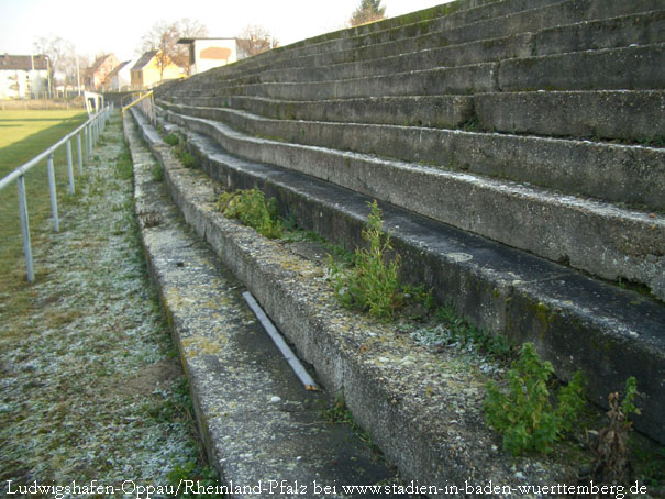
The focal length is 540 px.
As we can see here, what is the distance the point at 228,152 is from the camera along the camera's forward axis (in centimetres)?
852

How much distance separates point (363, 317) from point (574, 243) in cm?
114

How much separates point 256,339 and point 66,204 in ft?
24.0

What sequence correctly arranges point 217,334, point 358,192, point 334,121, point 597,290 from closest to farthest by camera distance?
point 597,290 < point 217,334 < point 358,192 < point 334,121

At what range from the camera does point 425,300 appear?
115 inches

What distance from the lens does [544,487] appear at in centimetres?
167

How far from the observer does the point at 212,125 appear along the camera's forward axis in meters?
10.6

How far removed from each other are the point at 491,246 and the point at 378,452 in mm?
1309

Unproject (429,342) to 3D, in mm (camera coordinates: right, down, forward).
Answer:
(483, 464, 2672)

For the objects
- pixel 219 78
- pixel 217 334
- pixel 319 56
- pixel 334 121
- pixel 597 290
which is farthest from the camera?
pixel 219 78

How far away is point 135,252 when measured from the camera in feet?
21.7

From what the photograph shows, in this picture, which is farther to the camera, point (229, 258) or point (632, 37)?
point (229, 258)

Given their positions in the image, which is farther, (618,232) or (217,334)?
(217,334)

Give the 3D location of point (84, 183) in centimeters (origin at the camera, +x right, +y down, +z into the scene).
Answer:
(-528, -141, 1138)

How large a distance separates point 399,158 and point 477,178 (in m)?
1.24

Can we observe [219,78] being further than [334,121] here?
Yes

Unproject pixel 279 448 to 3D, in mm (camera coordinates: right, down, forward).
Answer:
(-240, 907, 2434)

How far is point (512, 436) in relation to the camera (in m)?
1.82

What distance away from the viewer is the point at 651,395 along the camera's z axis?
1786mm

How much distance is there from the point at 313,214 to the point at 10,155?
49.7 feet

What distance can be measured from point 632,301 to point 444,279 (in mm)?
925

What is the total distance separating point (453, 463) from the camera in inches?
72.6

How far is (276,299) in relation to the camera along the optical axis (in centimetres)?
360
